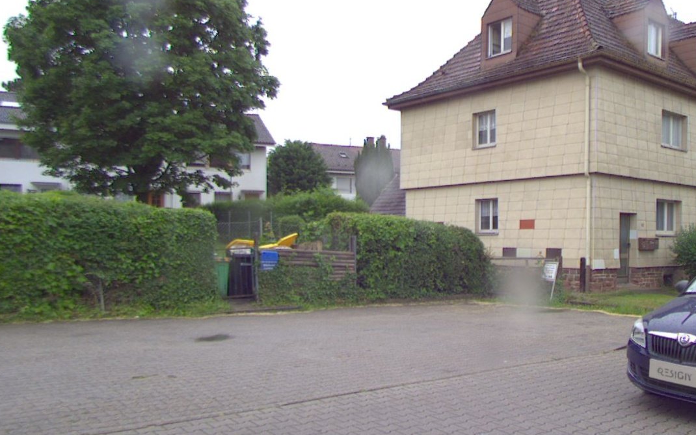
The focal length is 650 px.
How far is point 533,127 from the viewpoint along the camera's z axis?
1841cm

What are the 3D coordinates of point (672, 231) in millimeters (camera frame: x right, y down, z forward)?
(10432, 397, 19585)

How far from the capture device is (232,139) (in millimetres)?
27167

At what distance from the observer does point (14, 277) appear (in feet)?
37.8

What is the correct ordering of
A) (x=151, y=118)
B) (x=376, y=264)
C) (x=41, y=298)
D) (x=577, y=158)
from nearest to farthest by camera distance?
(x=41, y=298) → (x=376, y=264) → (x=577, y=158) → (x=151, y=118)

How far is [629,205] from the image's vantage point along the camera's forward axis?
17668mm

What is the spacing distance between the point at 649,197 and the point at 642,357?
1449 centimetres

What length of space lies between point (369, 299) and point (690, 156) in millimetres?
11839

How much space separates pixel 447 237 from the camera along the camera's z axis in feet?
56.9

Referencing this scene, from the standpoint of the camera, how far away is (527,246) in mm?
18636

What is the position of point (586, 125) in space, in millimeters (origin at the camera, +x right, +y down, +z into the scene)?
(6434, -2391, 16899)

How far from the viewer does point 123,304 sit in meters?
12.4

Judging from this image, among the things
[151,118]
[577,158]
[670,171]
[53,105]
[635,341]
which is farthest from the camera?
[53,105]

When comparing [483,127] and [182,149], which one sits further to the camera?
[182,149]

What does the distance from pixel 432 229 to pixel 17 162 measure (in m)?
32.5

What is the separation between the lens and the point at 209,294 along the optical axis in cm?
1330

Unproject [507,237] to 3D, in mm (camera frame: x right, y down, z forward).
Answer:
(4886, 589, 19300)

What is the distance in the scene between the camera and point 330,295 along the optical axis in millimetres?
14933

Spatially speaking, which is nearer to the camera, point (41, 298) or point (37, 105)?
point (41, 298)

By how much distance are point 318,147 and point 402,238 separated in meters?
39.0

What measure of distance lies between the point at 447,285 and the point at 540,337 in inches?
293

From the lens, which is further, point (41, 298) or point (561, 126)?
point (561, 126)

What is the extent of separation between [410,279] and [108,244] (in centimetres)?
716
